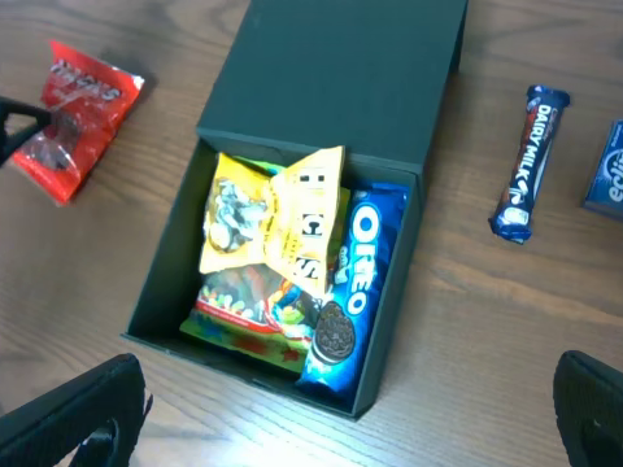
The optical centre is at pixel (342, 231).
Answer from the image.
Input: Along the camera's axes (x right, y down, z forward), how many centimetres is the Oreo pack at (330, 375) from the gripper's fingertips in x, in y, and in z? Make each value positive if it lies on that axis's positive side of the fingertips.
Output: -0.9, 7.2, 21.6
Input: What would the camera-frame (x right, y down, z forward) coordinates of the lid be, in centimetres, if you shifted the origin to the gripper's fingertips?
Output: -0.7, -16.4, 25.7
